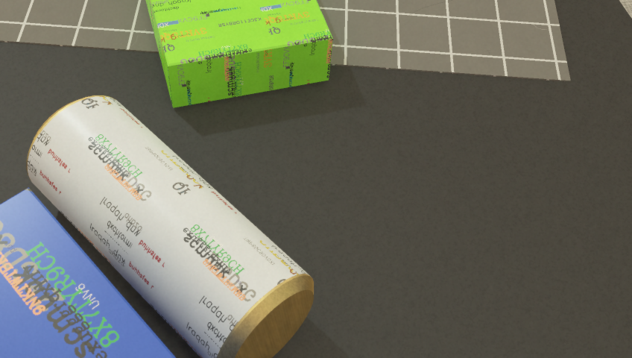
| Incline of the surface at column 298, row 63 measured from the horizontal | 90 deg |
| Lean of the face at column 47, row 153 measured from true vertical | 45 deg |
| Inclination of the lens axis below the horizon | 54 deg |
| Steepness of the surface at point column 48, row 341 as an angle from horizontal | 0 deg |
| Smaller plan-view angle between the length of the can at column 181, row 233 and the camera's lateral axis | 45 deg |
